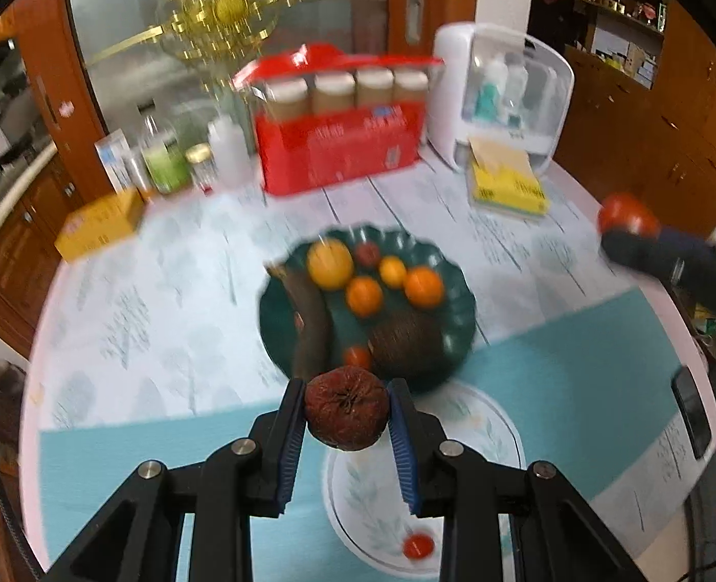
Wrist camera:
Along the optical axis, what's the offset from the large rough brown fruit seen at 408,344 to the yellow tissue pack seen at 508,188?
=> 173 millimetres
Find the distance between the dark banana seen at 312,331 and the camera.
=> 305 millimetres
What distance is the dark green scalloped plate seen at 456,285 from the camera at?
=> 364 millimetres
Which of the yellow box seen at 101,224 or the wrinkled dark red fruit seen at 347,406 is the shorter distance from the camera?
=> the wrinkled dark red fruit
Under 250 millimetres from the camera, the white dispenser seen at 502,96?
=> no
